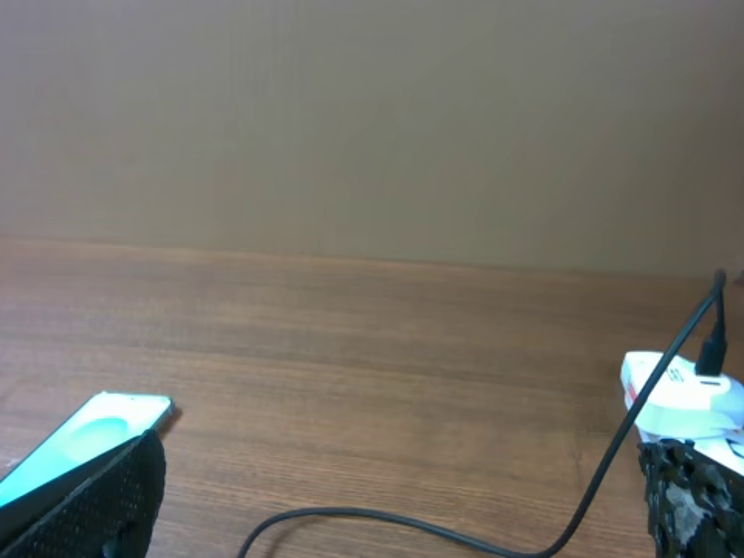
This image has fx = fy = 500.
Q1. Distance of the phone near (113, 417) from the gripper fingertips in m? Round it.
A1. 0.35m

